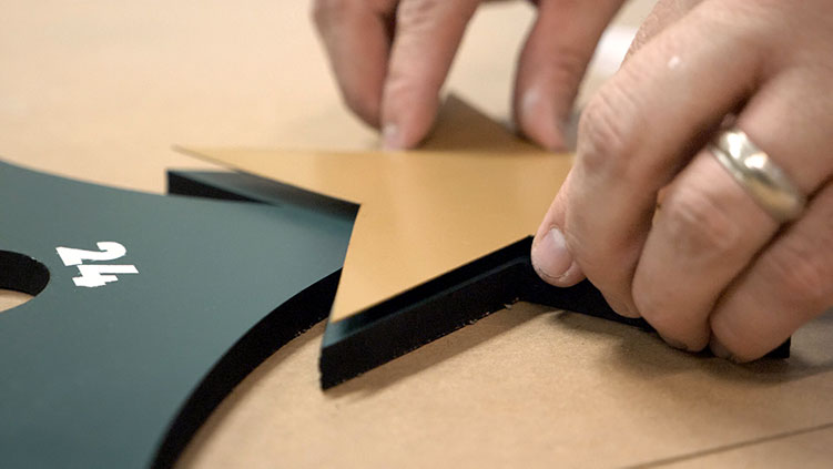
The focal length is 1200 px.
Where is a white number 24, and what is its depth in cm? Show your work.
Position in the image: (97, 269)
Edges: (61, 260), (135, 266)
Span in the image = √((135 - 61)² + (266 - 260)²) = 74 px
Physical span ≈ 1.7 cm
Depth = focal length · physical span / span in the image = 1200 · 1.7 / 74 = 27.6 cm
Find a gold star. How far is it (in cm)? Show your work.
Position in the image: (422, 201)
Edges: (189, 151), (561, 181)
Span in the image = √((561 - 189)² + (181 - 151)²) = 373 px
Physical span ≈ 9.6 cm
Depth = focal length · physical span / span in the image = 1200 · 9.6 / 373 = 30.9 cm
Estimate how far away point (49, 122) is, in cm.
39.3
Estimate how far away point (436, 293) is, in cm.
26.6
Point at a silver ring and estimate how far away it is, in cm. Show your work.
Position in the image: (758, 175)
Edges: (718, 134), (798, 216)
Span in the image = √((798 - 718)² + (216 - 134)²) = 115 px
Physical span ≈ 2.2 cm
Depth = focal length · physical span / span in the image = 1200 · 2.2 / 115 = 23.0 cm
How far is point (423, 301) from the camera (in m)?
0.262
